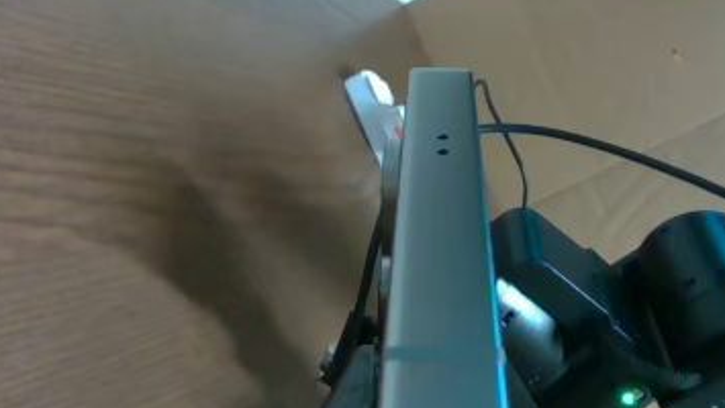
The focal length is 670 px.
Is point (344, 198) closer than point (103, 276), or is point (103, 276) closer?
point (103, 276)

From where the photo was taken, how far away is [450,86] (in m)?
0.123

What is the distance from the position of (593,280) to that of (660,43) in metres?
0.792

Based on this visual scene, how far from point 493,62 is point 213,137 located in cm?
69.5

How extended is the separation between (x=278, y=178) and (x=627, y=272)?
0.301 m

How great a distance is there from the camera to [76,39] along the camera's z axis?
0.395 meters

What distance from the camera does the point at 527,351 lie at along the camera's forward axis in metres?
0.282

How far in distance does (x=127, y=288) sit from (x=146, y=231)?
39mm

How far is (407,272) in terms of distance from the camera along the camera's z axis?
9.0cm

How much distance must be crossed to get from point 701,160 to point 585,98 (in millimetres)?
198

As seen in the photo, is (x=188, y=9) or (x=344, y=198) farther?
(x=344, y=198)

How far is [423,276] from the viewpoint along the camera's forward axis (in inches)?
3.53

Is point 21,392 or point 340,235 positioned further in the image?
point 340,235

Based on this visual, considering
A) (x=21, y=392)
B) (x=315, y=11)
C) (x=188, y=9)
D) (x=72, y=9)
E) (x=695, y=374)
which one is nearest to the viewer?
(x=695, y=374)

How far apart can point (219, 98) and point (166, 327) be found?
0.203 m

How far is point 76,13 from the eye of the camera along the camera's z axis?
405 millimetres

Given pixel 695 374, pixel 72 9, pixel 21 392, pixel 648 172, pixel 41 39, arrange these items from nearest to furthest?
pixel 695 374 < pixel 21 392 < pixel 41 39 < pixel 72 9 < pixel 648 172

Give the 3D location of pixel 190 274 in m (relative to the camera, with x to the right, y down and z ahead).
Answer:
(-0.096, 0.039, 0.398)

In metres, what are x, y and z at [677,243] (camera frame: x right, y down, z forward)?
(0.144, 0.019, 0.291)

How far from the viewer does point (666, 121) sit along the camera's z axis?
3.102ft

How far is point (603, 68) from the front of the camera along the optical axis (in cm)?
98.4

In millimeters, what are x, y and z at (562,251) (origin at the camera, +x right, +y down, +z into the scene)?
(86, 21, 280)

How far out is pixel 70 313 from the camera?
32.0cm
